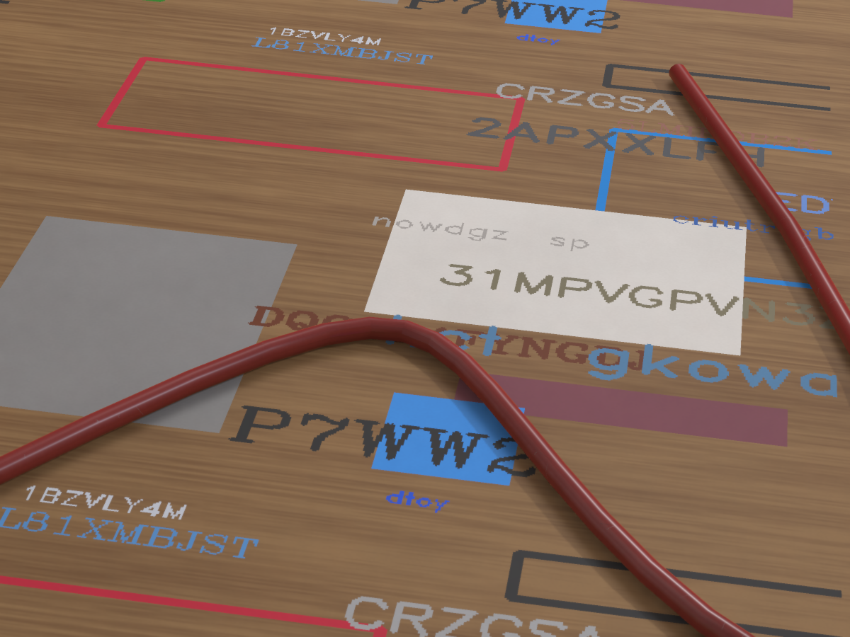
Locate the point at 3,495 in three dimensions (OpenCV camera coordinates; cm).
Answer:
(-10.9, 4.6, 58.4)

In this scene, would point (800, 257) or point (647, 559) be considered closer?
point (647, 559)

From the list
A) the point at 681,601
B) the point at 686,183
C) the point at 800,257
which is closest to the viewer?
the point at 681,601

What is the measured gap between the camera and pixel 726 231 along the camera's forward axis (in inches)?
28.80

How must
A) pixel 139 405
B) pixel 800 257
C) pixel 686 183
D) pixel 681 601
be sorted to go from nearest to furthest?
pixel 681 601 < pixel 139 405 < pixel 800 257 < pixel 686 183

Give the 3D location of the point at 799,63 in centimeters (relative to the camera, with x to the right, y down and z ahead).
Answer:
(14.1, -9.6, 85.2)

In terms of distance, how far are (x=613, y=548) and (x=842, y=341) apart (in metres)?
0.134

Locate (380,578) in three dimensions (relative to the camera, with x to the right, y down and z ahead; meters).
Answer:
(-0.011, 0.065, 0.562)

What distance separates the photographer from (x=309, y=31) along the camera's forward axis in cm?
85.5

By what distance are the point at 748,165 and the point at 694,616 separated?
250mm

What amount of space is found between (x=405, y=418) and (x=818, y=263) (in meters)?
0.155

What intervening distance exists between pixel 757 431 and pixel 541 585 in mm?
98

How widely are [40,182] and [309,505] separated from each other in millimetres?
201

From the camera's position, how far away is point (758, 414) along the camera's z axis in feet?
2.089

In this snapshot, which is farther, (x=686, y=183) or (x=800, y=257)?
(x=686, y=183)

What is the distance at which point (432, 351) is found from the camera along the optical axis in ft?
2.137

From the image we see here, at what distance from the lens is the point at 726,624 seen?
54.2cm

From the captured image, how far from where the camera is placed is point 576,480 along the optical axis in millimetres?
592

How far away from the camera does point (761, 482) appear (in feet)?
1.992

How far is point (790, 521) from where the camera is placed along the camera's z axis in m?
0.592

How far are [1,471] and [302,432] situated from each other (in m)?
0.083

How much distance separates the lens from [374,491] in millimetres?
594

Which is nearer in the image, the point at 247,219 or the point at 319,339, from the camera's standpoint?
the point at 319,339
